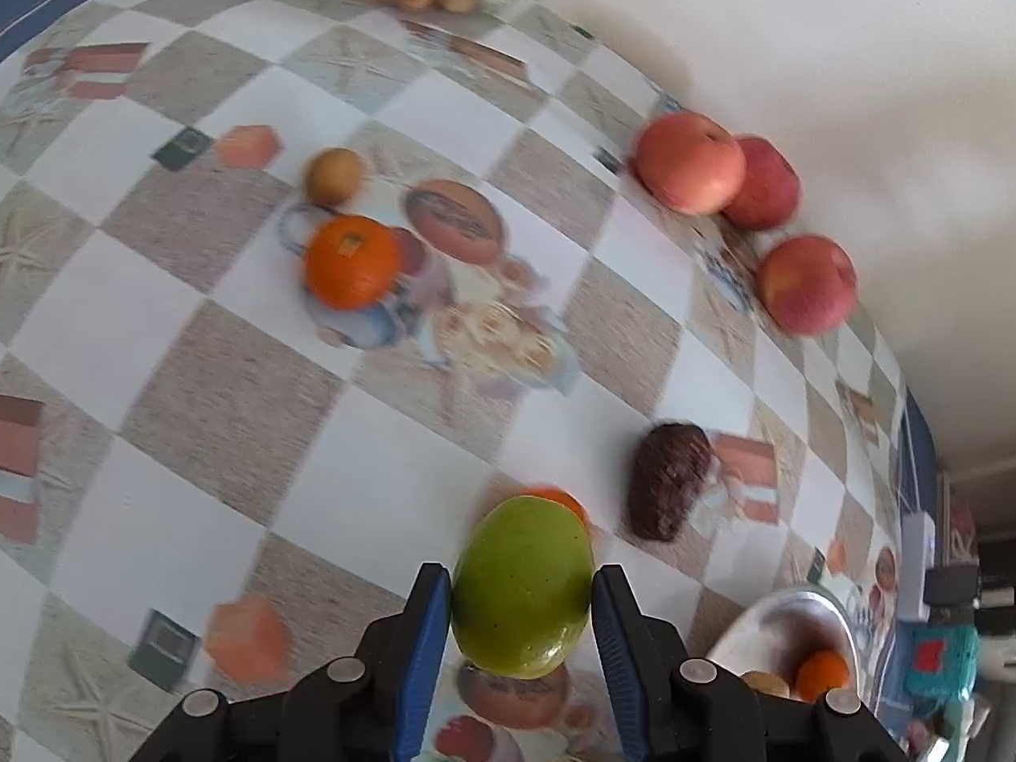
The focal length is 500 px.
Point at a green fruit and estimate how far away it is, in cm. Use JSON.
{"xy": [522, 578], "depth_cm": 11.0}
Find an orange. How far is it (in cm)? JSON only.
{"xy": [352, 256], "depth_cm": 15.9}
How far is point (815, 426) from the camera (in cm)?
32.3
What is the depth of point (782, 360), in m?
0.32
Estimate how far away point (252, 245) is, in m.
0.17
